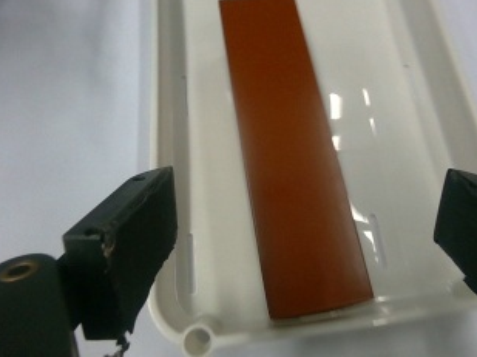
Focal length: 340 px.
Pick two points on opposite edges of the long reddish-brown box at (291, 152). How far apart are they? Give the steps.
Physical span ≈ 4.6 cm
Opposite edges: (245, 160), (333, 145)
Apparent span = √((333 − 245)² + (160 − 145)²) = 89 px
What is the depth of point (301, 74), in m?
0.188
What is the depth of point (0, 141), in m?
0.222
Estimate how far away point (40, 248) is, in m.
0.201
